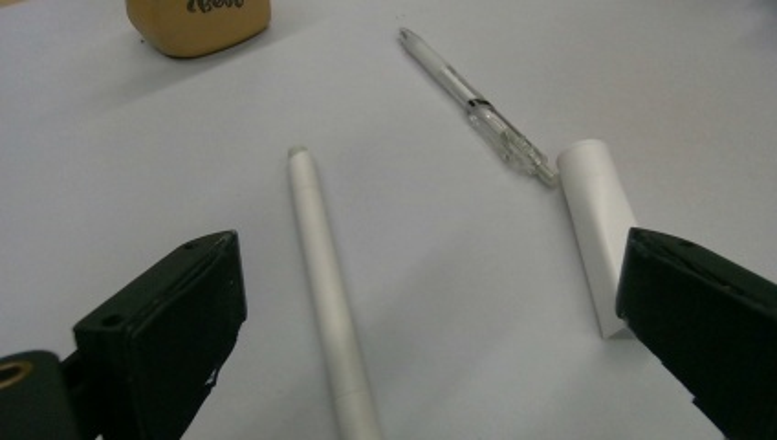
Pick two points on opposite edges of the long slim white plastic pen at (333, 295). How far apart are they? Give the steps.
Real span ≈ 1.3 cm
Edges: (314, 300), (346, 292)
Span in the image = √((346 − 314)² + (300 − 292)²) = 33 px
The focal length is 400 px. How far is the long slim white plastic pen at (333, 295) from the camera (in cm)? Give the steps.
Distance = focal length × real span ÷ span in the image = 400 × 1.3 ÷ 33 = 15.8 cm
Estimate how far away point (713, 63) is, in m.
0.269
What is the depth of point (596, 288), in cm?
16.2
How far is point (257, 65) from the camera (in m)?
0.248
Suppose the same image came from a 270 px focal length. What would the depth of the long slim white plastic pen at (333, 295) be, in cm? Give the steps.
Distance = focal length × real span ÷ span in the image = 270 × 1.3 ÷ 33 = 10.6 cm
